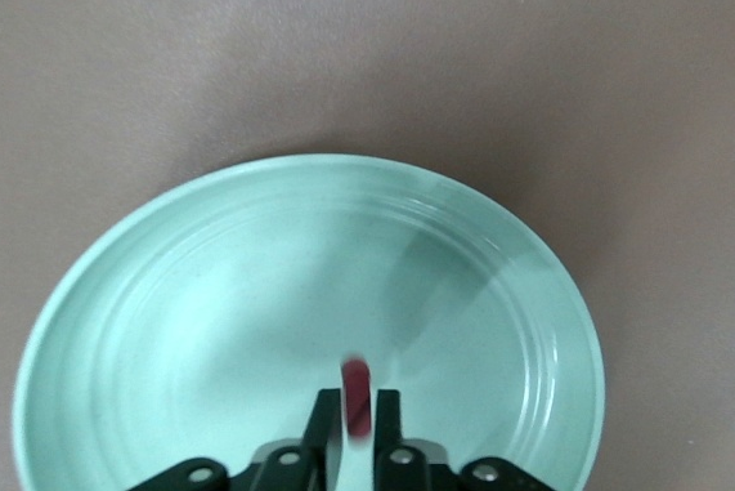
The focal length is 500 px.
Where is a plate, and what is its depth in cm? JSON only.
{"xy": [195, 333], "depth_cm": 17.4}
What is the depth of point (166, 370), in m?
0.17
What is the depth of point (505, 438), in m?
0.20
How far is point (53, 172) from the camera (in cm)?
16.1
